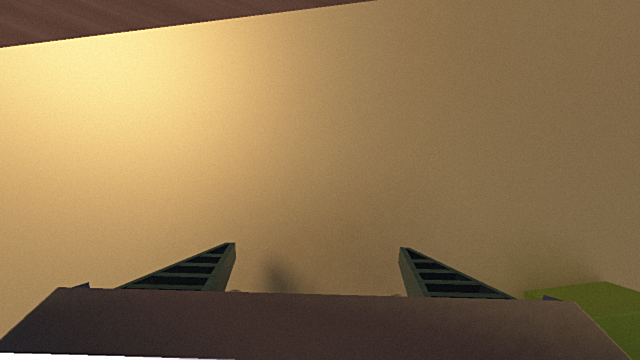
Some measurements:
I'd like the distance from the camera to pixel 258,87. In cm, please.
Estimated at 15.1cm.
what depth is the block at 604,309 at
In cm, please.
It's about 12.1cm away.
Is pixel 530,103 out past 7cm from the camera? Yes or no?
yes
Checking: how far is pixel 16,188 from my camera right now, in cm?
14.9cm or so.
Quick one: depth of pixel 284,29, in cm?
Somewhere near 15.2cm.
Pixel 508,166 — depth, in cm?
About 15.1cm from the camera.
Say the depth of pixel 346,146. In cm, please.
Looks like 15.1cm.
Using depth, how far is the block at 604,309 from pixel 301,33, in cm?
Around 14.7cm.
